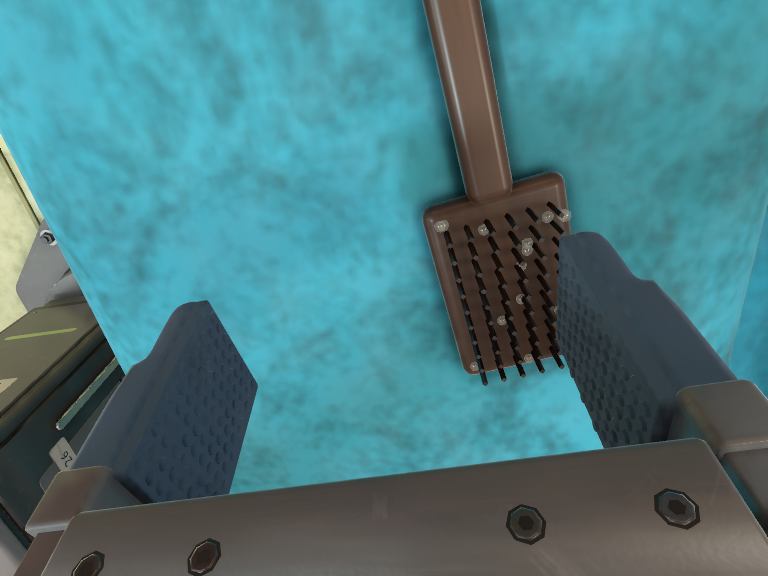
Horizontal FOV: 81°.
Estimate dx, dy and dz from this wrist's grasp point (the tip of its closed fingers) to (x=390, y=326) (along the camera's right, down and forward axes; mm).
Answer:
(2, 13, 129)

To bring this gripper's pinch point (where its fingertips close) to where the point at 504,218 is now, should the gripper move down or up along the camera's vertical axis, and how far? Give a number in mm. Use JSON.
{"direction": "up", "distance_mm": 43}

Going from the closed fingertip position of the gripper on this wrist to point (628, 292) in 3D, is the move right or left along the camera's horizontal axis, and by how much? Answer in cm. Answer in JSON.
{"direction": "right", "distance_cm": 4.8}

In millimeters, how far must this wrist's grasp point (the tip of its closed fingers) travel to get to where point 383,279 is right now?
116

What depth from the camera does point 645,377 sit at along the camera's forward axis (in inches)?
3.03

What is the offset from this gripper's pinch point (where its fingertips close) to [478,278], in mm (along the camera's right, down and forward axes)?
(46, -14, 94)

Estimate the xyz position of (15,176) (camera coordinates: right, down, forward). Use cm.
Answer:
(-57.2, -17.3, 69.9)

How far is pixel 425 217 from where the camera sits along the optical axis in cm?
22.0

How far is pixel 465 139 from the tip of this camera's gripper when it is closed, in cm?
10.7

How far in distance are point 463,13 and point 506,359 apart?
17.1cm

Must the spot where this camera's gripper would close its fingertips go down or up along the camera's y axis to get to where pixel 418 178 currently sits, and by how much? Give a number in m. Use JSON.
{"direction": "up", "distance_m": 0.063}

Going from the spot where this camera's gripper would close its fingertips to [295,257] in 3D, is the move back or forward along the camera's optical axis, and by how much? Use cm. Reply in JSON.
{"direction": "forward", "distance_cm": 11.0}

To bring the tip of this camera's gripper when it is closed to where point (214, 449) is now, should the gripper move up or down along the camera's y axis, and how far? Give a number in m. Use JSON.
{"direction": "down", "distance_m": 0.032}

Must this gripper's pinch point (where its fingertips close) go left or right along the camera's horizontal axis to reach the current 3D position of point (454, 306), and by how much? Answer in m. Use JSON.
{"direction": "right", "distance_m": 0.036}

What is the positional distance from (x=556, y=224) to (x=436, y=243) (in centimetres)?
5.7

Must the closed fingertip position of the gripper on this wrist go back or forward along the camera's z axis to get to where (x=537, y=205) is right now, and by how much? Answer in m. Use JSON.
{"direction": "forward", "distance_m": 0.083}

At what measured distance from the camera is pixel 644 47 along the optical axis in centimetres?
19.7

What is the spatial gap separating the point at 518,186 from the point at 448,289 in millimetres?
61

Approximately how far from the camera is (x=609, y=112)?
8.21 inches

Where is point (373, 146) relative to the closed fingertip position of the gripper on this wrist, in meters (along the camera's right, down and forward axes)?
(-0.007, -0.077, 0.084)
